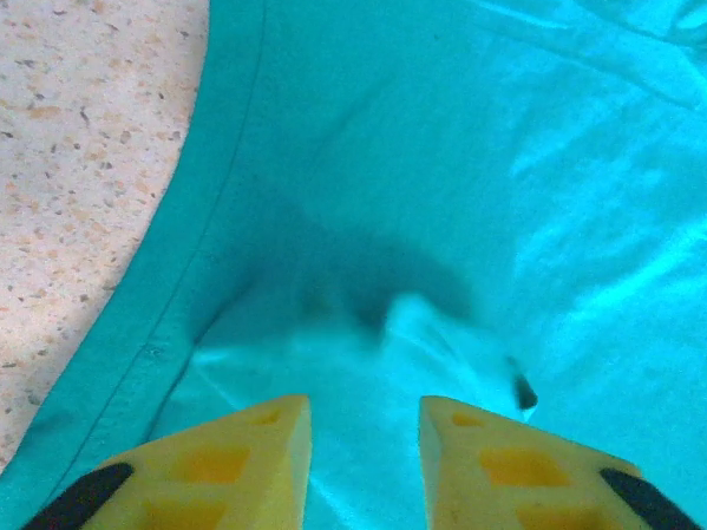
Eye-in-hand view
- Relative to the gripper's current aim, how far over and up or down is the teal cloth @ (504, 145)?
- Right: 0.058 m and up: 0.024 m
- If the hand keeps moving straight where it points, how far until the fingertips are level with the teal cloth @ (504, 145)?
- 0.126 m
